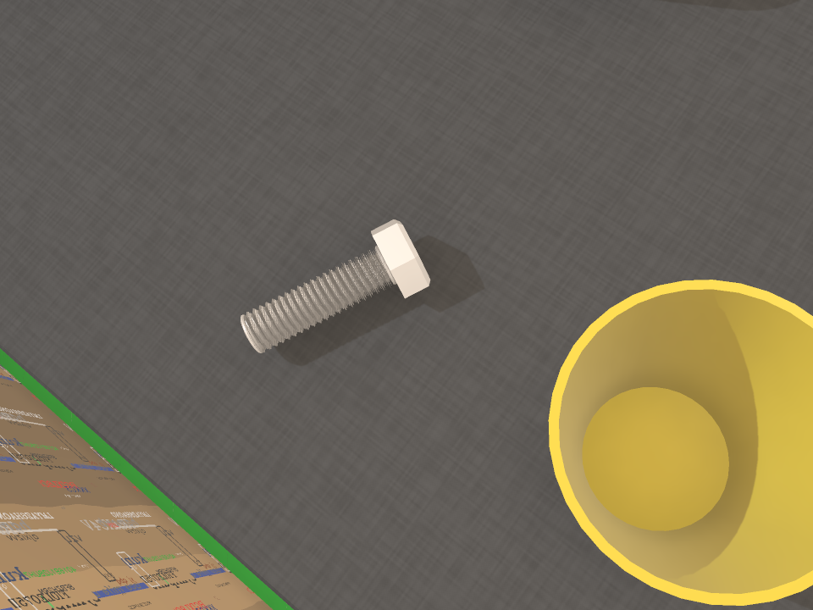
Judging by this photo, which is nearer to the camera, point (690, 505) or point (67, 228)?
point (690, 505)

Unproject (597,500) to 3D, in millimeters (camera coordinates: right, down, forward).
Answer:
(77, 79, 307)

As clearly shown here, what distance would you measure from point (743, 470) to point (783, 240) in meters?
0.106

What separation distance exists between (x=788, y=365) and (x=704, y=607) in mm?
115

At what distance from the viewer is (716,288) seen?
22.8cm

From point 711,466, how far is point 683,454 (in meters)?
0.012

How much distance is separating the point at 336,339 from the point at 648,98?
185mm

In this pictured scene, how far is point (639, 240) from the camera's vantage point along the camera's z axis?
0.342 metres

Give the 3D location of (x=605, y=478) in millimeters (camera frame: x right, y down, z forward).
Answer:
(82, 72, 314)

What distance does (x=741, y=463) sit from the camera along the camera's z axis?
29.7 centimetres

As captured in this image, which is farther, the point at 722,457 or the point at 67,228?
the point at 67,228

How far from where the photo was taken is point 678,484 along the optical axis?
310mm

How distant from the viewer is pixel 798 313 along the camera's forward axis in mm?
222

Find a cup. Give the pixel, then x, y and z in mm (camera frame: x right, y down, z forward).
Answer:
[694,440], at (118, 56, 313)

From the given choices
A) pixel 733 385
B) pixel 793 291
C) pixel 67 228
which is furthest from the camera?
pixel 67 228

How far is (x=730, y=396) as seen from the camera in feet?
0.951

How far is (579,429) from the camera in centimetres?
29.5

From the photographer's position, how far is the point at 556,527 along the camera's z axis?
316mm
